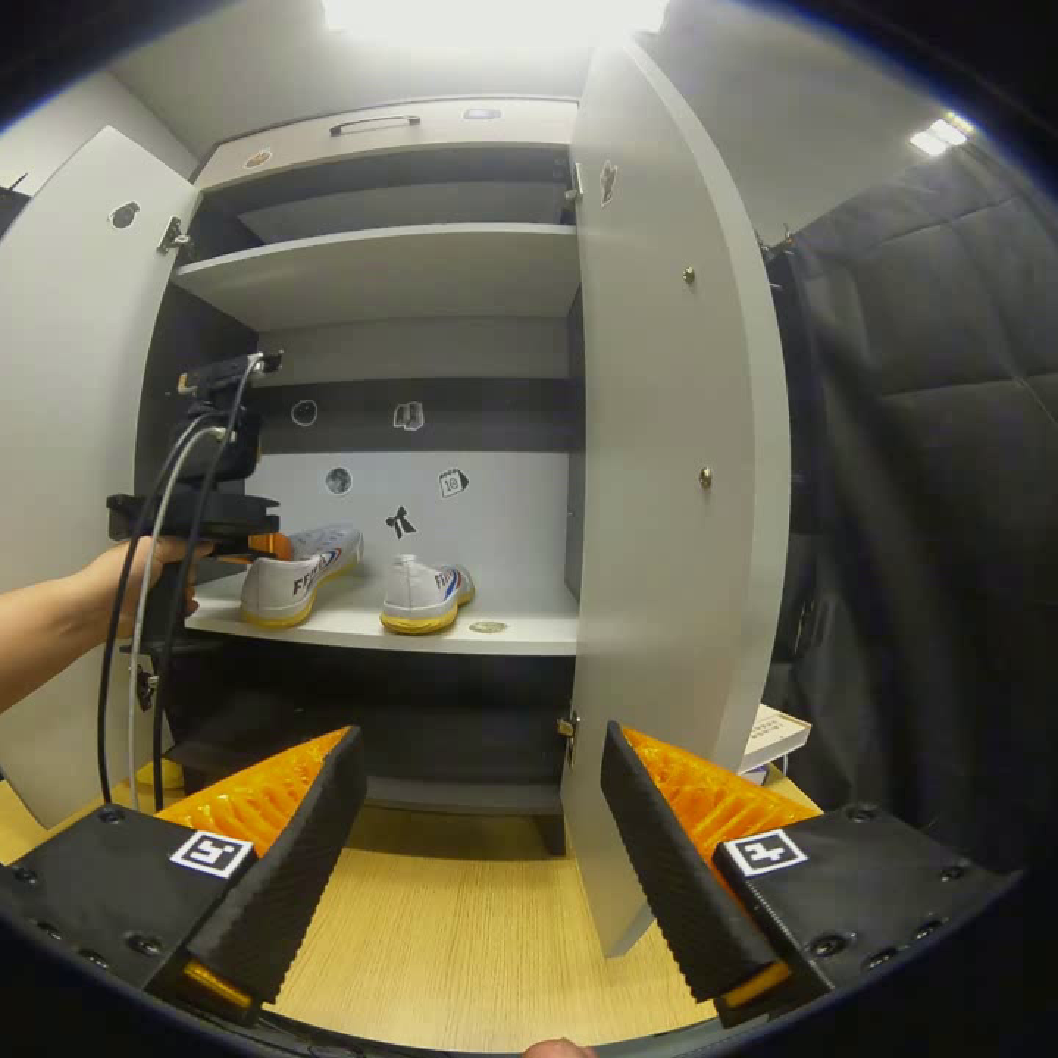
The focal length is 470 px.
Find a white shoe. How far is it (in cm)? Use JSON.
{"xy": [426, 589], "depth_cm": 42.4}
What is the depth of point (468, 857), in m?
0.42
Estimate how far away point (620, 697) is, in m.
0.26
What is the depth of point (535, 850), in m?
0.43
